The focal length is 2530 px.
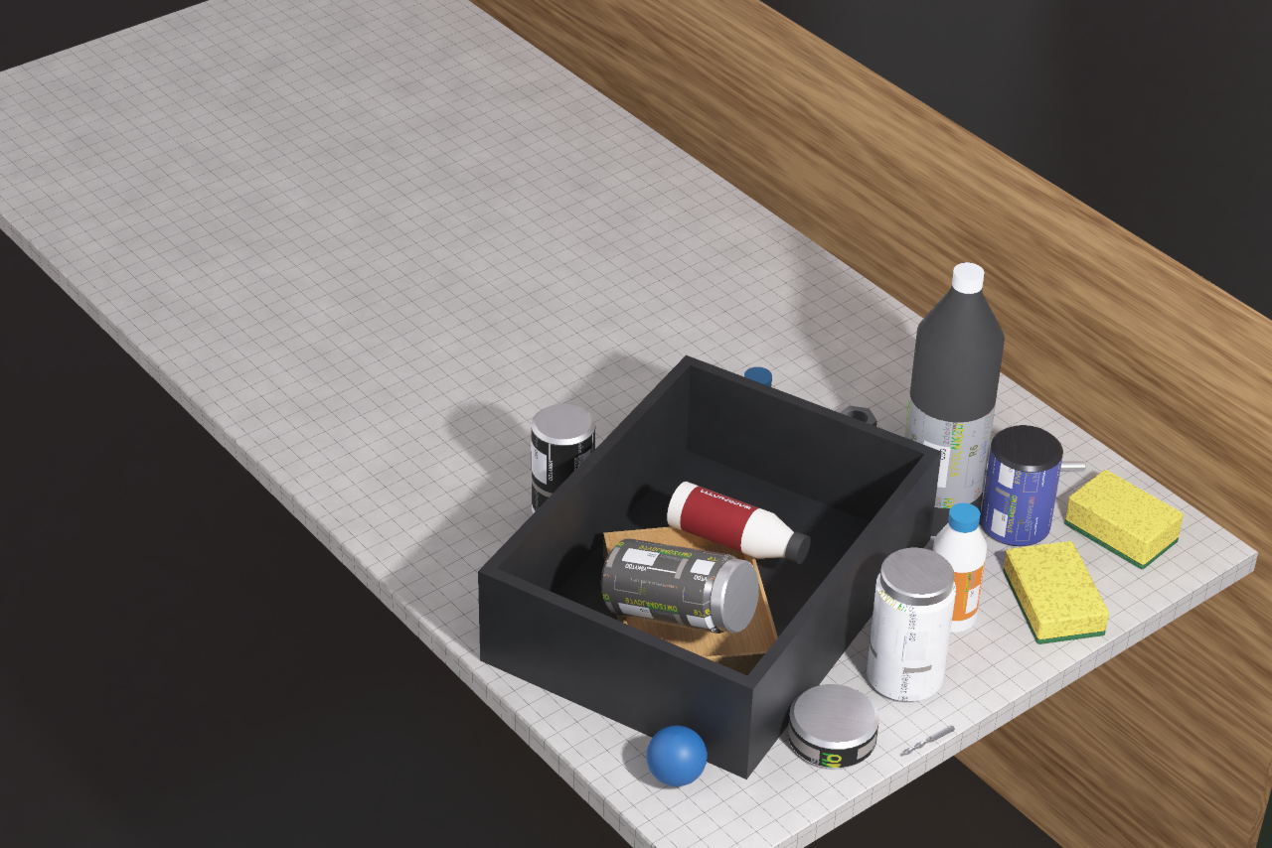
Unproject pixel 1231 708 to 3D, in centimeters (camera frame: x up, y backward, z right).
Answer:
(-33.2, -295.2, 69.5)

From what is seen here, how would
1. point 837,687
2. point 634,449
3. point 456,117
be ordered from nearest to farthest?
point 837,687
point 634,449
point 456,117

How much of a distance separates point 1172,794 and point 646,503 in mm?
859

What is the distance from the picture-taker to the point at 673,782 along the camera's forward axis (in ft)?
7.703

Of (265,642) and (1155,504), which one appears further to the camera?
(265,642)

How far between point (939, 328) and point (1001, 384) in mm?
366

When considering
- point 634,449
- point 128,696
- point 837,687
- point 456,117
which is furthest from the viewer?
point 128,696

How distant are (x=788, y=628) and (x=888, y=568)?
0.116 m

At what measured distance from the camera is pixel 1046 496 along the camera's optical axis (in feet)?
8.546

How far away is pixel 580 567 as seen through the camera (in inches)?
102.39

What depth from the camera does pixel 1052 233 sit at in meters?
2.880

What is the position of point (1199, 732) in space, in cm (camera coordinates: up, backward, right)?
(-36.8, -301.6, 67.2)

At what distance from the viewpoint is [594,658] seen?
240.1cm

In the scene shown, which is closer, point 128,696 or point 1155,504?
point 1155,504

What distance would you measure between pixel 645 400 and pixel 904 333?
0.432m

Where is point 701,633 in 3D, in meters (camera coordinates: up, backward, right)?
(-0.208, -2.519, 0.065)

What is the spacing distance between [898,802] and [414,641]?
73.0 centimetres

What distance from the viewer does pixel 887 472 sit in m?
2.612

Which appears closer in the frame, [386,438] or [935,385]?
[935,385]

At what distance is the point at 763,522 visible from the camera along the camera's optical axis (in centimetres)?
253.2

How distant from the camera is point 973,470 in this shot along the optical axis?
8.546 ft

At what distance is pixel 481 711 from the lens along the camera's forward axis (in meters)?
3.508

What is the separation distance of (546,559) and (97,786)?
1.126m
